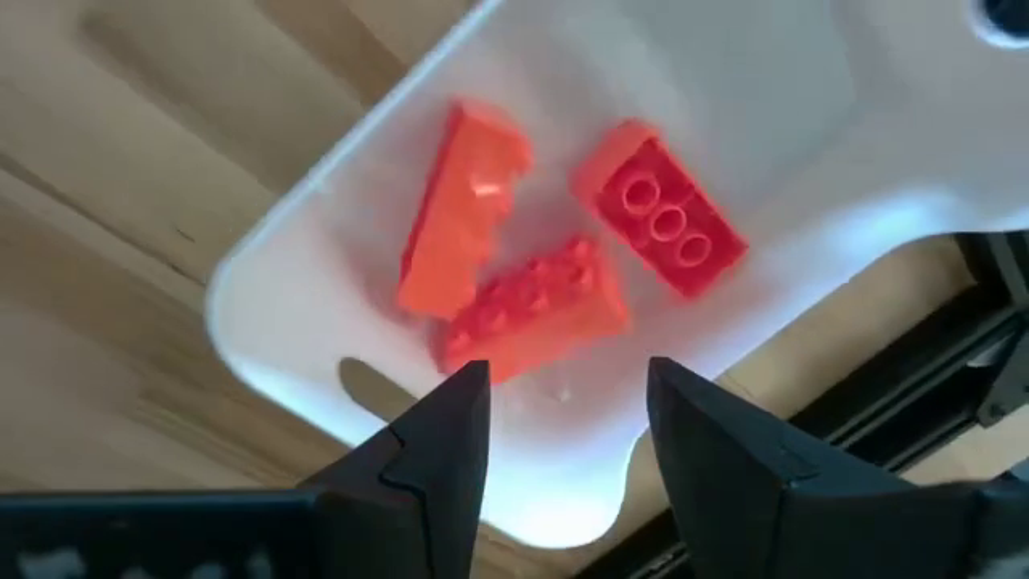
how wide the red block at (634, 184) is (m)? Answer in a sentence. The red block at (634, 184) is roughly 0.029 m across.
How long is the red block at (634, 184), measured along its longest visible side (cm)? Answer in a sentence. The estimated length of the red block at (634, 184) is 6.5 cm.
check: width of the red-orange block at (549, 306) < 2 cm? no
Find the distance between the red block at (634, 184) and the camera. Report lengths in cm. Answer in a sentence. The red block at (634, 184) sits 17.2 cm from the camera.
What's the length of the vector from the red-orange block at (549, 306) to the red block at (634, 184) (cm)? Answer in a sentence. Measured in 3D, the distance from the red-orange block at (549, 306) to the red block at (634, 184) is 4.9 cm.
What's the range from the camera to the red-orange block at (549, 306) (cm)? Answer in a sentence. Measured from the camera, the red-orange block at (549, 306) is 17.8 cm away.
